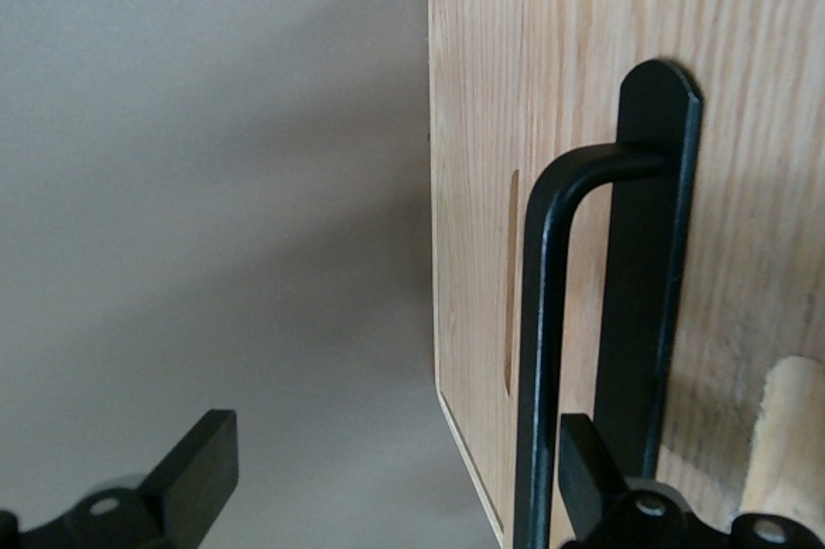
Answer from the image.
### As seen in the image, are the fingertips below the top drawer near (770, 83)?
yes

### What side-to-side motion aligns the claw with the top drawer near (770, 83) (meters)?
right 0.077 meters

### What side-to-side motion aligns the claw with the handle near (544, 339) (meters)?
right 0.040 meters

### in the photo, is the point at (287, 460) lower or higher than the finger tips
lower

